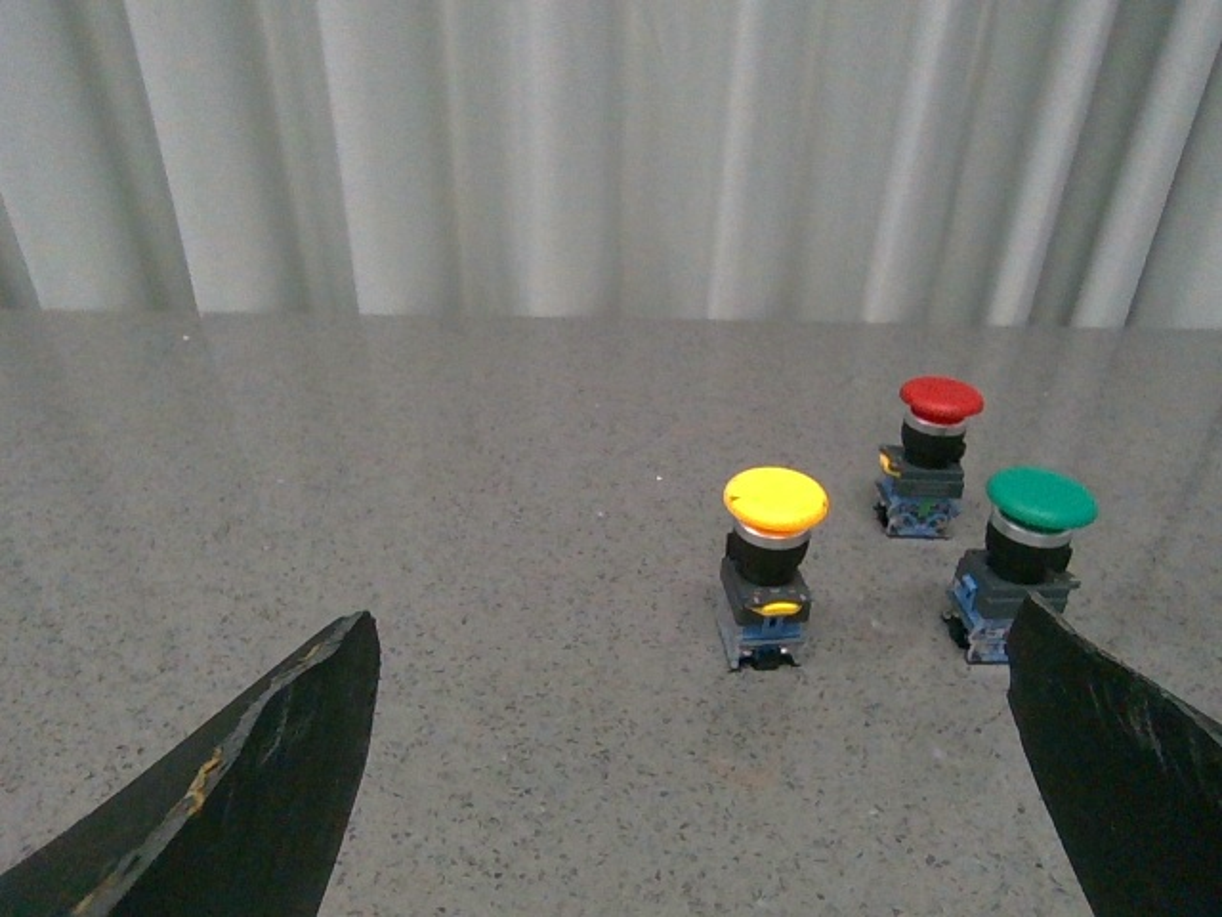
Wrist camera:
Teleop here, how wide is the red button seen at [940, 400] so I can set the jaws in cm? Just the number.
3.6
For my lab report, what is the width of the yellow cap seen at [774, 501] in cm? Just the number.
3.8
Now find how far the green button seen at [1045, 501] is from the yellow cap seen at [774, 501]. (Unit: cm) Just the number.
10.0
Say which is nearer to the lens: the yellow cap seen at [774, 501] or the red button seen at [940, 400].
yellow cap
